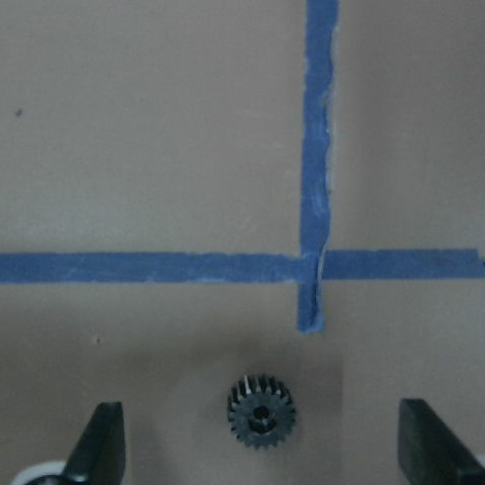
Width-wise, the toothed twin gear comes in at two centimetres.
